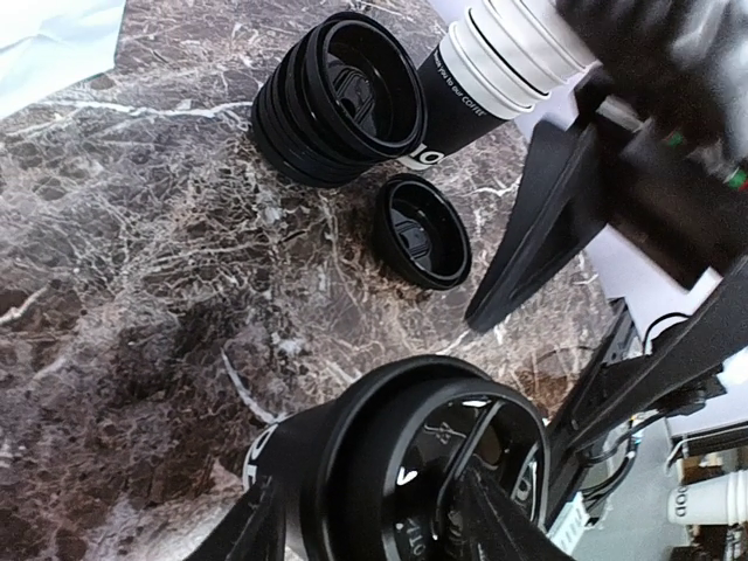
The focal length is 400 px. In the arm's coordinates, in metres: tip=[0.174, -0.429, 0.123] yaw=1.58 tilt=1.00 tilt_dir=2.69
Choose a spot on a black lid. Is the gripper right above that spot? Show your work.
Black lid: at (422, 240)
Where the gripper would land: (373, 494)
Gap right in the image ≈ 0.115 m
Gap up in the image ≈ 0.161 m
Image right, in the arm's axes = (cos(yaw), sin(yaw)) = (cos(1.58), sin(1.58)) = (-0.009, 1.000)
Image up, in the arm's axes = (-sin(yaw), cos(yaw)) = (-1.000, -0.009)
Move = gap right * image right + gap up * image up = 0.115 * (-0.009, 1.000) + 0.161 * (-1.000, -0.009) = (-0.162, 0.114) m
Goal = tip + move = (0.174, -0.429) + (-0.162, 0.114) = (0.012, -0.315) m
Distance to move = sqrt((-0.162)^2 + 0.114^2) = 0.198 m
Lined up (within 0.02 m)? 0.198 >= 0.02, so no
